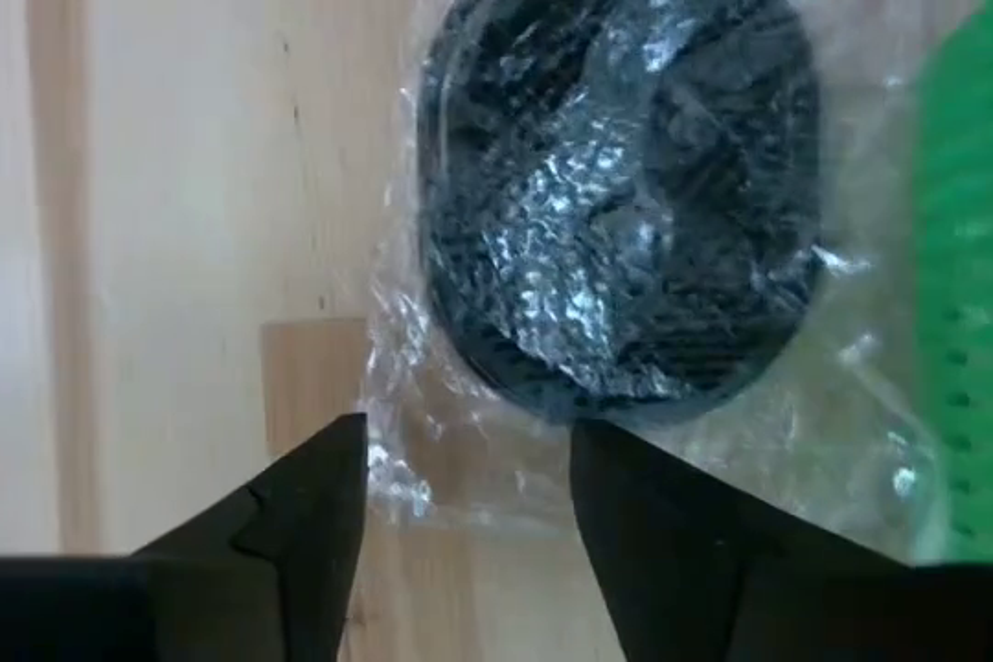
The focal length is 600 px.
Say the move that gets the fingers lined up with the green basket seen at (957, 164). Give it in centimetres.
=> That's 8.4 cm to the right and 4.7 cm up.
The green basket seen at (957, 164) — how far ahead of the fingertips along the approach axis? Give it in centimetres.
=> Something like 1.1 cm.
